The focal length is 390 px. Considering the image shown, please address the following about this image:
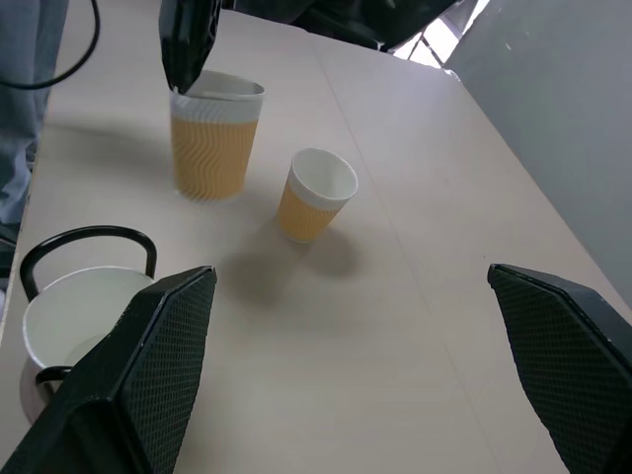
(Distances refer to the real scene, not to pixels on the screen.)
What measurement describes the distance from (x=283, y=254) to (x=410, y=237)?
0.180 m

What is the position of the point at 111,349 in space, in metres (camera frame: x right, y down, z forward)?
(-0.033, 0.019, 0.063)

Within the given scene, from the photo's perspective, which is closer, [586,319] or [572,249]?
[586,319]

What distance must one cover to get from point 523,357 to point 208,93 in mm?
252

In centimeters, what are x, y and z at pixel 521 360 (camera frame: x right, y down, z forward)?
(4.8, 2.9, 8.8)

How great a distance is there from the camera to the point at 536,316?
8.1 cm

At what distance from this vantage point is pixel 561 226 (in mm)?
698

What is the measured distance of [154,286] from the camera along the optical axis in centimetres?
8.1

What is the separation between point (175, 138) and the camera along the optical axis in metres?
0.279

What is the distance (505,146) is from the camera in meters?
0.821

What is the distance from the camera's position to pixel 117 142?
0.417 metres

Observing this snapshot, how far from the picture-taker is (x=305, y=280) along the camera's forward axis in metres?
0.399

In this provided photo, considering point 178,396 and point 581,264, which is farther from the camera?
point 581,264

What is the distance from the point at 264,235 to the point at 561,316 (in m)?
0.352

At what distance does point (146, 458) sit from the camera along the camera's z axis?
2.45 inches

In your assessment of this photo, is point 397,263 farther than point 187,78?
Yes

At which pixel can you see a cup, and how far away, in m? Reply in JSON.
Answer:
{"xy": [214, 132], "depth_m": 0.271}

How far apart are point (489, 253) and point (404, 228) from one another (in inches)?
5.48
